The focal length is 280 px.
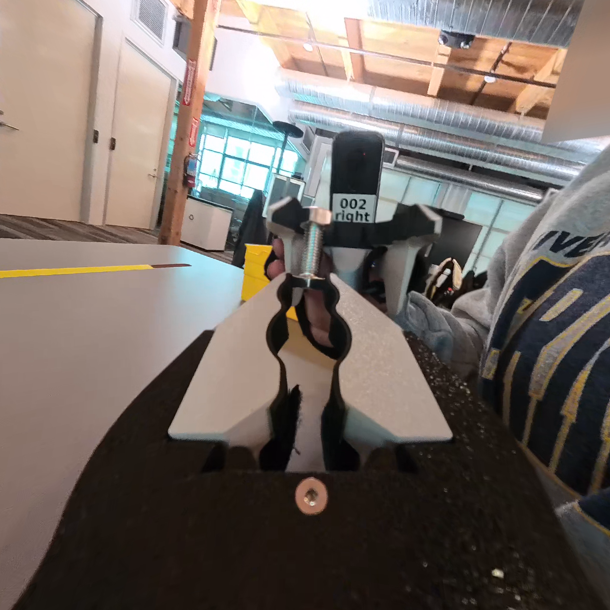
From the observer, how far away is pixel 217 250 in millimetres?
4906

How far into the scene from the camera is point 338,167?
242 mm

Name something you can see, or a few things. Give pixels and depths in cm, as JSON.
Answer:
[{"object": "small silver nut", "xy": [310, 279], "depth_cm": 13.7}, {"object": "silver bolt", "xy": [312, 245], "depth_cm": 13.9}]

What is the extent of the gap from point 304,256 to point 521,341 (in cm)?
18.9

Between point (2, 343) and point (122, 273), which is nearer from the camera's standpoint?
point (2, 343)

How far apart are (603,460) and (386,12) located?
3.26 meters

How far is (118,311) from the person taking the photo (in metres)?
0.34

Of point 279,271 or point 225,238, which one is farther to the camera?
point 225,238

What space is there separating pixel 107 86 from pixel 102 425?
5.01 meters

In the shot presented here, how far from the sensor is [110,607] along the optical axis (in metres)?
0.04

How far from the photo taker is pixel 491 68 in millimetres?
3455

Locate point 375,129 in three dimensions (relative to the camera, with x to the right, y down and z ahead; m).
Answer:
(1.203, -3.026, 4.714)

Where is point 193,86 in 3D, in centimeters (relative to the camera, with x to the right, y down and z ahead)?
(-126.4, -246.6, 312.1)

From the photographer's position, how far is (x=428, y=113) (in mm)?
3974

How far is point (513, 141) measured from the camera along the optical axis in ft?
12.61

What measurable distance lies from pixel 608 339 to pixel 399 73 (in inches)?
214.84

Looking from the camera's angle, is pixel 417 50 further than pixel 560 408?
Yes

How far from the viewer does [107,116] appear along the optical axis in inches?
143.24
